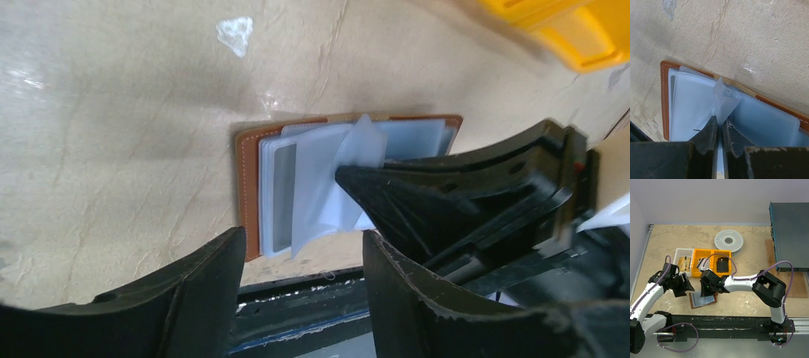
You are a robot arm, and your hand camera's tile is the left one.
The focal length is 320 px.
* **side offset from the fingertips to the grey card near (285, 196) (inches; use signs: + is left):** 0.6
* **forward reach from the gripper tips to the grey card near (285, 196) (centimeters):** 4.9
